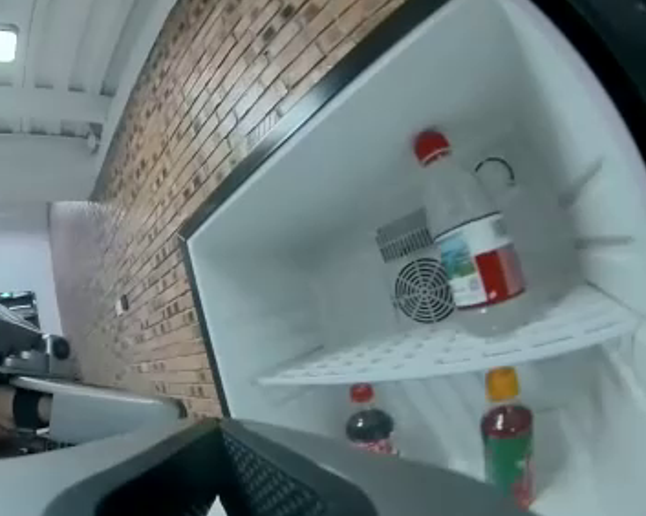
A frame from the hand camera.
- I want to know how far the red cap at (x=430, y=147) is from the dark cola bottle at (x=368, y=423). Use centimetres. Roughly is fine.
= 30
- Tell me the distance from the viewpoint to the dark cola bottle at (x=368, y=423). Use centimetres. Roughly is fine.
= 32
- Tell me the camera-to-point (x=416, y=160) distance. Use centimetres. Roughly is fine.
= 30
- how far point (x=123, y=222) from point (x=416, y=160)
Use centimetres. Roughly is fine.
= 153
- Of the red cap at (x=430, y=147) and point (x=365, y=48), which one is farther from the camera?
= red cap at (x=430, y=147)
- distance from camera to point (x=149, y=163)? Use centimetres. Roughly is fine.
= 104
